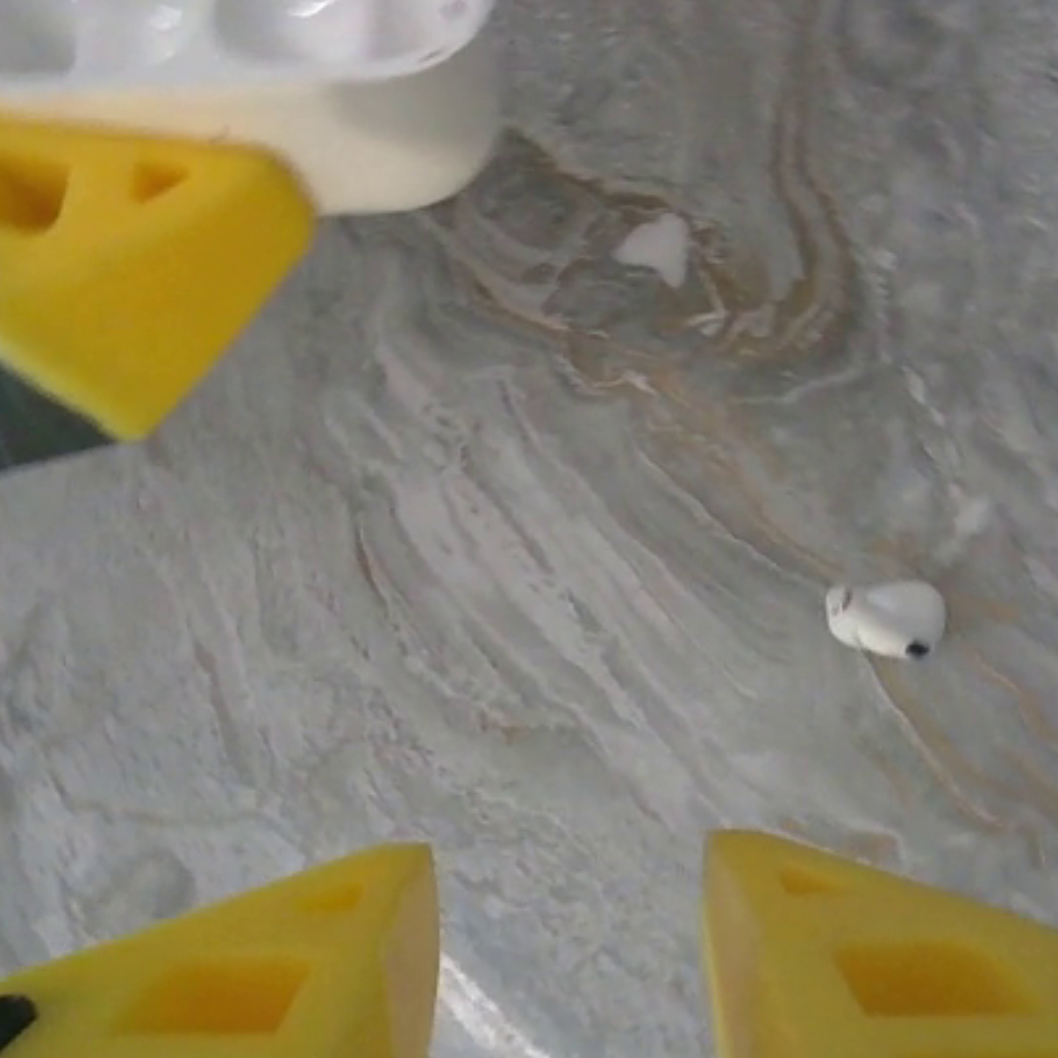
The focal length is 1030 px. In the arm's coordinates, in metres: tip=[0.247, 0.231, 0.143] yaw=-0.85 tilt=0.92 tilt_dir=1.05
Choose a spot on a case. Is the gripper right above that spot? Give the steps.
Case: at (227, 30)
Where the gripper would land: (823, 905)
Offset right in the image: about -0.020 m
Offset up in the image: about 0.077 m
Image right, in the arm's axes = (cos(yaw), sin(yaw)) = (cos(-0.85), sin(-0.85)) = (0.660, -0.751)
Image up, in the arm's axes = (-sin(yaw), cos(yaw)) = (0.751, 0.660)
Move = offset right * image right + offset up * image up = -0.020 * (0.660, -0.751) + 0.077 * (0.751, 0.660) = (0.045, 0.066) m
New position = tip + move = (0.247, 0.231) + (0.045, 0.066) = (0.292, 0.297) m
Length of the move = sqrt(0.045^2 + 0.066^2) = 0.080 m
Lined up (within 0.02 m)? 0.080 >= 0.02, so no
